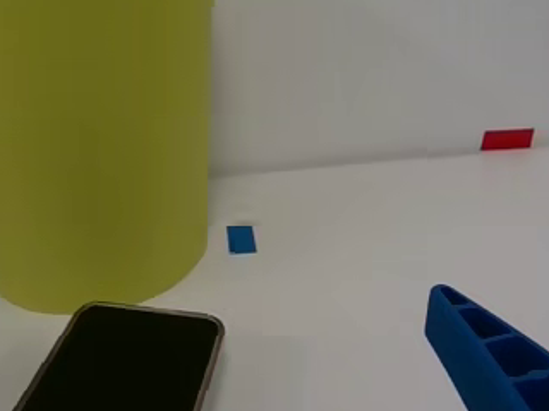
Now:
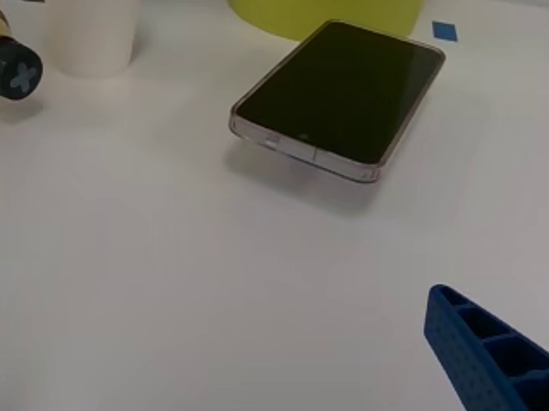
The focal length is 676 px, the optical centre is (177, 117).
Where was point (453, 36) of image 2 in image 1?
[251, 244]
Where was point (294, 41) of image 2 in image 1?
[64, 316]
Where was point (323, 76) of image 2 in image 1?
out of view
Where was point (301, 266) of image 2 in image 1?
out of view
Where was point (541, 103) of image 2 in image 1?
[358, 328]
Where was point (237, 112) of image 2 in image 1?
out of view
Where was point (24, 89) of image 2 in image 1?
out of view
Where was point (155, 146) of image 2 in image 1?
out of view
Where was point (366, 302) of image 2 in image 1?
out of view
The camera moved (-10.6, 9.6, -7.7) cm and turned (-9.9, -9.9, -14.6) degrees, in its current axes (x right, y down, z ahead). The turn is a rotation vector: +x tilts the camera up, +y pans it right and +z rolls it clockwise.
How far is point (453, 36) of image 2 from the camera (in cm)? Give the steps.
Same point in image 1: (251, 244)
Lens distortion: small
With the camera's turn undone = (251, 244) rotated by (9.9, 9.9, 14.6) degrees = (349, 158)
Disparity in y = 158 − 36 = 122 px
Pixels from centre = 158 − 117 = 41 px
Depth = (focal length × move down − pixels from centre × move ahead) ÷ disparity = (676 × 9.6 − 41 × (-7.7)) ÷ 122 = (6489.6 − (-315.7)) ÷ 122 = 6805.3 ÷ 122 = 55.8 cm
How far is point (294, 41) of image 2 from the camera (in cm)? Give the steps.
Same point in image 1: (64, 316)
Lens distortion: small
With the camera's turn undone = (64, 316) rotated by (9.9, 9.9, 14.6) degrees = (153, 174)
Disparity in x = 153 − 294 = -141 px
Pixels from centre = 153 − 177 = -24 px
Depth = (focal length × move right − pixels from centre × move ahead) ÷ disparity = (676 × (-10.6) − (-24) × (-7.7)) ÷ (-141) = (-7165.6 − 184.8) ÷ (-141) = -7350.4 ÷ (-141) = 52.1 cm
